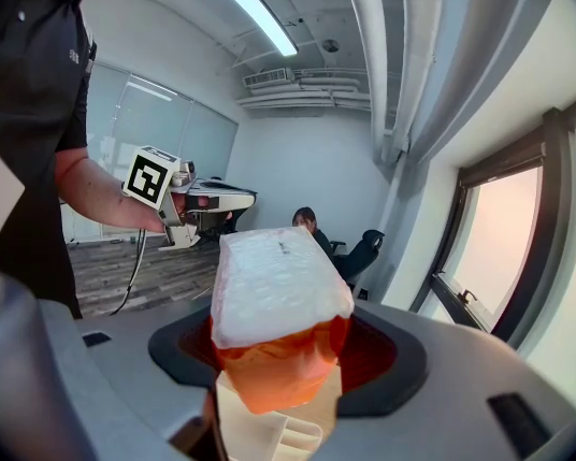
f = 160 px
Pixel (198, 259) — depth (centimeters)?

214.2 cm.

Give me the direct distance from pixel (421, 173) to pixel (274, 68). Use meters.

2.943 m.

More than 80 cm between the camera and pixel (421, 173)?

Yes.

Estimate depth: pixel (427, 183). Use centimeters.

100.0 cm.

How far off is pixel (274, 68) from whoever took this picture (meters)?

2.092 m.

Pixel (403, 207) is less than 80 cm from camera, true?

No.

